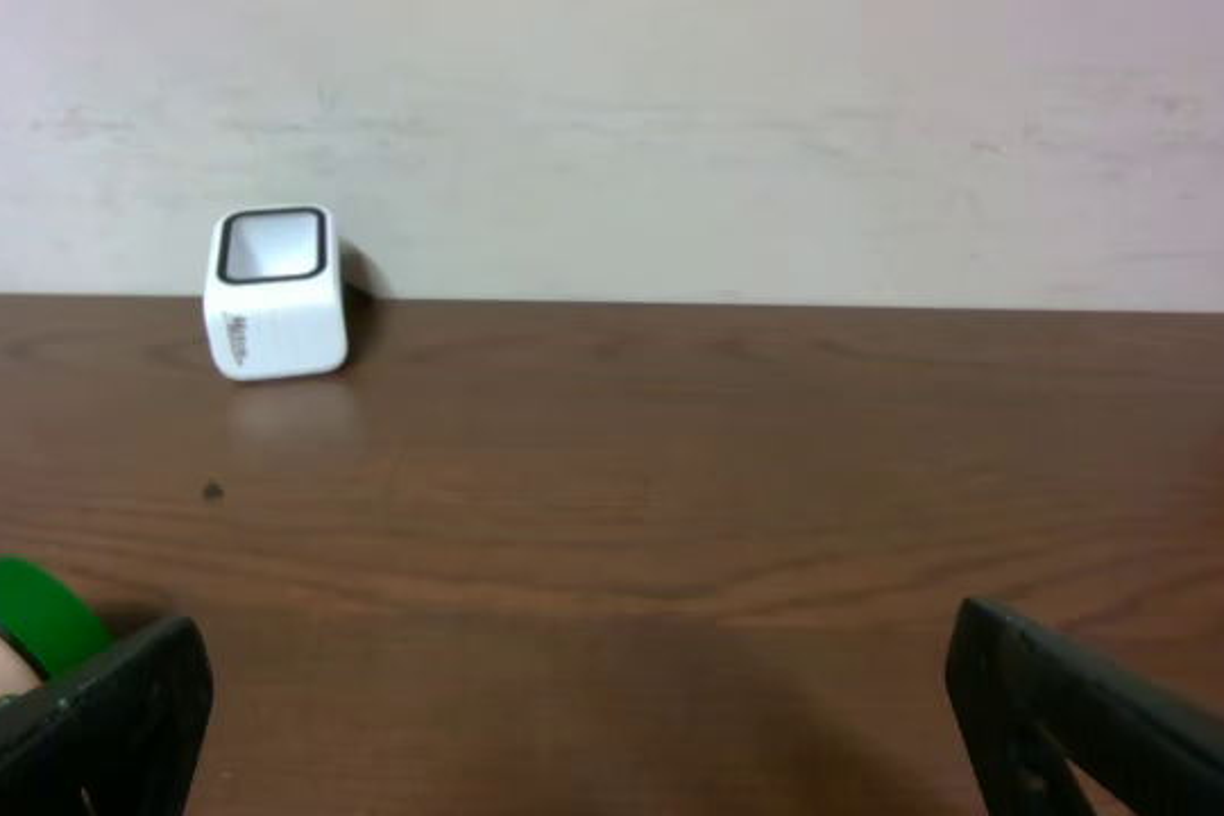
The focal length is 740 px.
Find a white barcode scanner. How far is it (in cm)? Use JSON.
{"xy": [270, 291], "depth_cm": 46.9}
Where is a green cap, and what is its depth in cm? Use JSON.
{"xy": [23, 604], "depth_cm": 24.1}
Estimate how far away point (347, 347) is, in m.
0.49
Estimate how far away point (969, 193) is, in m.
0.53
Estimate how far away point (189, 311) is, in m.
0.59
